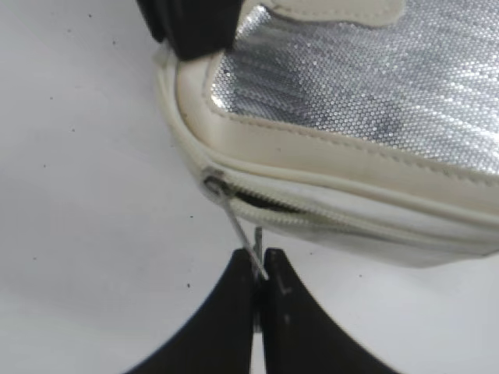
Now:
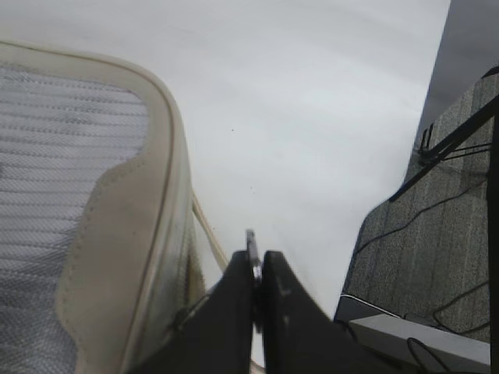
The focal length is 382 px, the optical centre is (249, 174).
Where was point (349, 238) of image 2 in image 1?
out of view
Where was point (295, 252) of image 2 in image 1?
out of view
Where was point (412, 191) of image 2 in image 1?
out of view
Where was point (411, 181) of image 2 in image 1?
out of view
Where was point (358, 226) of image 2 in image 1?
out of view
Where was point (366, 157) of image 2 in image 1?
out of view
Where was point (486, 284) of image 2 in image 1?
out of view
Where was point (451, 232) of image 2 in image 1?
out of view
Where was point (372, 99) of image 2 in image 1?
out of view
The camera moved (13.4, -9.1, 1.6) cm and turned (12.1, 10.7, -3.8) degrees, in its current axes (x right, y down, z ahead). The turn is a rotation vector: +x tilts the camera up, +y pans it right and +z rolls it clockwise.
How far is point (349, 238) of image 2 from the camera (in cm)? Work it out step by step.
Match in image 1: out of view, so can't triangulate
Estimated depth ≈ 31.8 cm
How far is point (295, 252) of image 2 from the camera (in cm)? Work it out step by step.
Match in image 1: out of view, so can't triangulate
Estimated depth ≈ 30.6 cm
